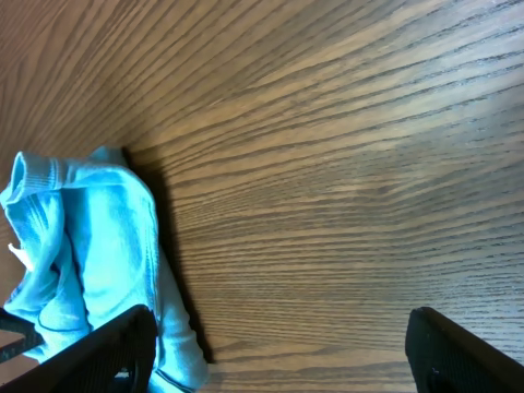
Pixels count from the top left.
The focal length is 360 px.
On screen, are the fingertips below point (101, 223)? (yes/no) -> yes
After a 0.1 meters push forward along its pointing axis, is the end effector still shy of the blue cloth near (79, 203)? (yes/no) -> yes
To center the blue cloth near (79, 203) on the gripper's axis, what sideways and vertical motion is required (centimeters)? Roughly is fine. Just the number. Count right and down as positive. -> (-15, 4)
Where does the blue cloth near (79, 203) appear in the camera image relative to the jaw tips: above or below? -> above
